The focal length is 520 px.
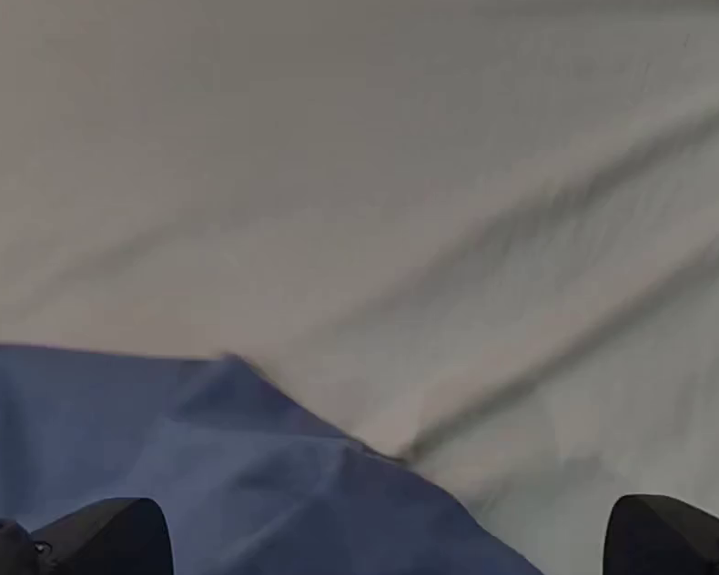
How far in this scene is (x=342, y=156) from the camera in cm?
24.5

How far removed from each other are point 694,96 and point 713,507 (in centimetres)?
26.2

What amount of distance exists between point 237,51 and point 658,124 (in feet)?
0.854

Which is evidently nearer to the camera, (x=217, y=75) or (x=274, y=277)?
(x=274, y=277)

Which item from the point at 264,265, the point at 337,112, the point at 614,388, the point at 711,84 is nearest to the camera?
the point at 614,388

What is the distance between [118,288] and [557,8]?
346 millimetres

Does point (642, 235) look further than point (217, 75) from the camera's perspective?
No

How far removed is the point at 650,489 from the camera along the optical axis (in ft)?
0.543

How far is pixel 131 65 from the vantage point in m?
0.287

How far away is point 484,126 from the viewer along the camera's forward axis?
258 mm

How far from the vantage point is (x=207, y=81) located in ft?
0.906

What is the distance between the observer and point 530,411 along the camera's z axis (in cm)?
18.3

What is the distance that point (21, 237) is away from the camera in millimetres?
221

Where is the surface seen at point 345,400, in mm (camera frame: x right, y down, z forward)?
(-5, 41, 186)

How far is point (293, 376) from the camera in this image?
0.191m

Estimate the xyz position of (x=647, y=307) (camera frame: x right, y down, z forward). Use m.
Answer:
(0.126, 0.010, 0.204)

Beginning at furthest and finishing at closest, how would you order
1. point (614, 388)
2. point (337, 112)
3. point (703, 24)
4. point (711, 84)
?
point (703, 24), point (711, 84), point (337, 112), point (614, 388)

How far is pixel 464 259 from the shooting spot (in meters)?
0.215

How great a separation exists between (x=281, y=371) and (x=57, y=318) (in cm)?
10.3

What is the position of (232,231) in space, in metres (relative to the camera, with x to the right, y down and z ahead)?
(-0.056, -0.024, 0.222)

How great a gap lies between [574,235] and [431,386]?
100mm

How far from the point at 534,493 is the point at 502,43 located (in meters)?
0.267

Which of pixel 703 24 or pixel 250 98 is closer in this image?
pixel 250 98
